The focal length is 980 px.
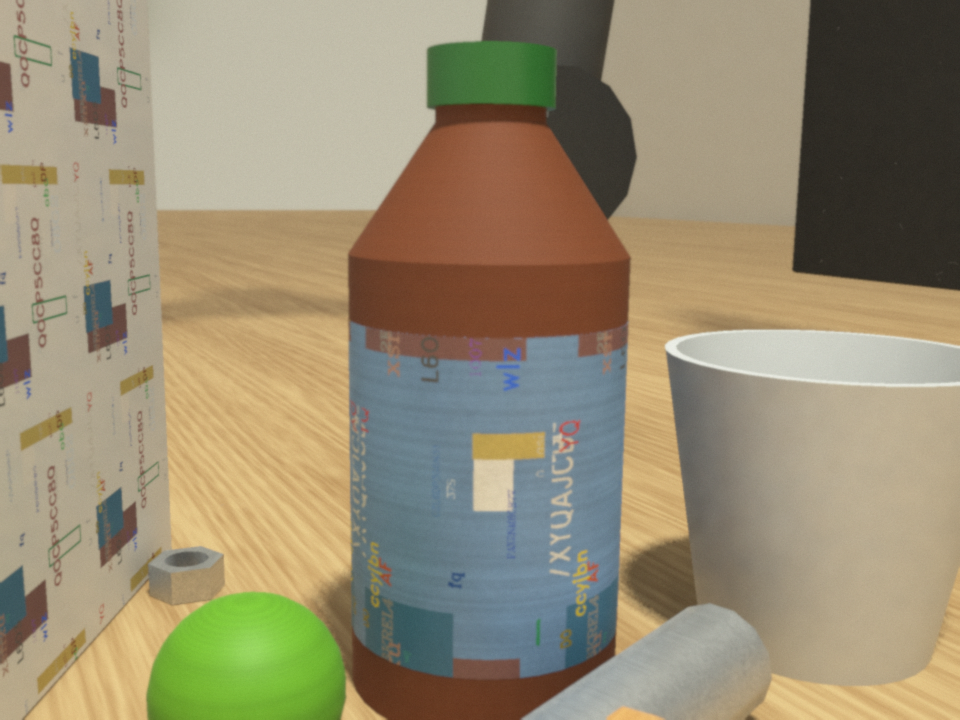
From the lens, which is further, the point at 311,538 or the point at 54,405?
the point at 311,538

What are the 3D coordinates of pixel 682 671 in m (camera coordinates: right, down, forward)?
(0.042, 0.064, 0.203)

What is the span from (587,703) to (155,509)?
17.8cm

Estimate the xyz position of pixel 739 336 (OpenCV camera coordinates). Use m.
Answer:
(0.080, -0.007, 0.302)

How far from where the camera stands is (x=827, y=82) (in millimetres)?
477

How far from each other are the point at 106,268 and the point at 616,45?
4203 millimetres

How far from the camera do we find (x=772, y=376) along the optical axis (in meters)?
0.23

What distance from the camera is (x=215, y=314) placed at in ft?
3.06

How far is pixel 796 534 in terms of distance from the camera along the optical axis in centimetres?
23.8

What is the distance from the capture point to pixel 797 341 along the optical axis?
0.999 ft

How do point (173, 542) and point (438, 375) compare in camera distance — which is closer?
point (438, 375)

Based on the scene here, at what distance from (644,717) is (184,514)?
0.23 metres

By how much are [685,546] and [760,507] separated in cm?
10.5

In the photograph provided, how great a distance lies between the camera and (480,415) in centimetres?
20.8

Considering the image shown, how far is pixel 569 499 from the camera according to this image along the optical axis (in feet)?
0.71

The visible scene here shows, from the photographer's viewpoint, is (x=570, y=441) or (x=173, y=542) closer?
(x=570, y=441)

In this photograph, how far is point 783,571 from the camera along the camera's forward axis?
243 millimetres
